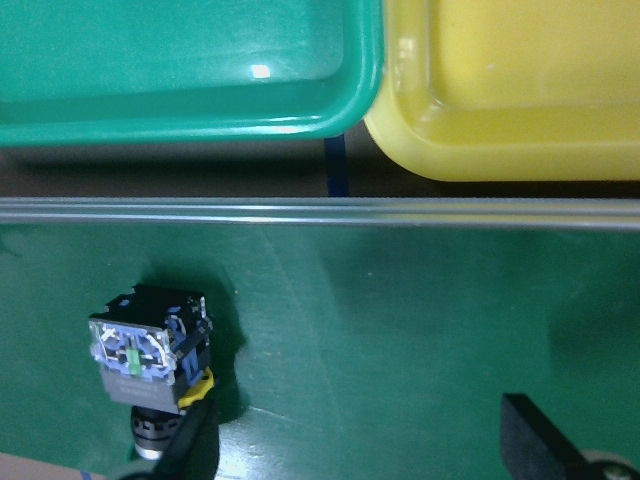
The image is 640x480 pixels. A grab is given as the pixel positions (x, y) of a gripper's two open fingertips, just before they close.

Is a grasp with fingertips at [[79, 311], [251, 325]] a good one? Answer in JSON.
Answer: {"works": true}

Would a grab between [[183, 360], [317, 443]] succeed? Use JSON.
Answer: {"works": false, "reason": "finger_hits_object"}

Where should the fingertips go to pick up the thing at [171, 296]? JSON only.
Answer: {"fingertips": [[100, 301], [230, 386]]}

